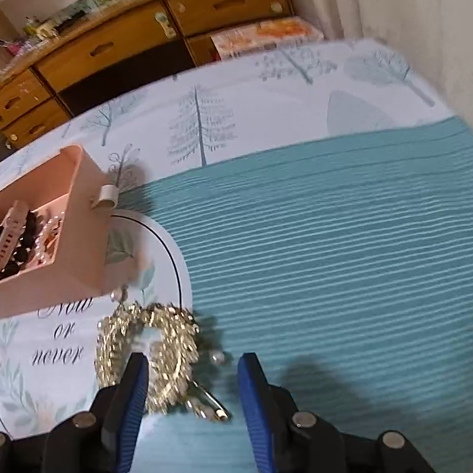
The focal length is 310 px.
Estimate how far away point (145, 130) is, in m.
0.286
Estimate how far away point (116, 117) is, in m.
0.328
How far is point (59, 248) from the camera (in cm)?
17.4
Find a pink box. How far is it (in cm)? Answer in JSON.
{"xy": [86, 242], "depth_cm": 20.1}
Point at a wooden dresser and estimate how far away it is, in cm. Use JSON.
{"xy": [161, 30], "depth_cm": 69.0}
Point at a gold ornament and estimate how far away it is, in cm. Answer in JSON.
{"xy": [172, 356], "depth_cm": 15.4}
